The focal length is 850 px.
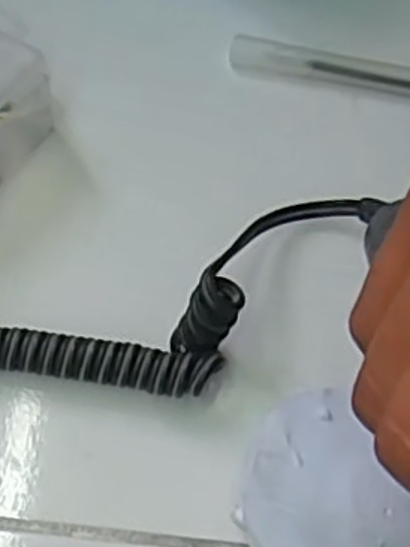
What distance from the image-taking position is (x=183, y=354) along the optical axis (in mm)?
253

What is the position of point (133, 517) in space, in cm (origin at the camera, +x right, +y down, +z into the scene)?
(-2.0, 7.0, 24.0)

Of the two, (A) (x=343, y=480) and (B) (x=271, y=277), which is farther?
(B) (x=271, y=277)

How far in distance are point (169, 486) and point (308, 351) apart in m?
0.059

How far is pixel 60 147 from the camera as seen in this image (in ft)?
0.995

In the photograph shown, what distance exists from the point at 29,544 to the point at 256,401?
0.078m

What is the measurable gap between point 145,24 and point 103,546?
20.2cm

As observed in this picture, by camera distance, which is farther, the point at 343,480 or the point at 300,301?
the point at 300,301

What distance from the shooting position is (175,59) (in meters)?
0.329

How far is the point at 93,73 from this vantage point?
318 millimetres

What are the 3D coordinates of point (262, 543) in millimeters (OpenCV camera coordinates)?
(14, 69, 218)

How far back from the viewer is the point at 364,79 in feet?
1.045

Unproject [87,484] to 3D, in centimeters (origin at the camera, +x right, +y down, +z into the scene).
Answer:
(-3.4, 6.2, 24.4)

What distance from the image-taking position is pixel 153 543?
0.237 m

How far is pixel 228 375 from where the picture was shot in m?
0.262

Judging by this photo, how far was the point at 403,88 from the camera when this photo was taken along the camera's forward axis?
318mm

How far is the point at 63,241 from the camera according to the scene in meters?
0.291

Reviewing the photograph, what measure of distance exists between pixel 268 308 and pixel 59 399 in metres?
0.072

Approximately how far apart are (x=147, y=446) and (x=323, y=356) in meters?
0.060

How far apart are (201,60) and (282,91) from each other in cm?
3.4

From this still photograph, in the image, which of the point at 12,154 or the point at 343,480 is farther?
the point at 12,154
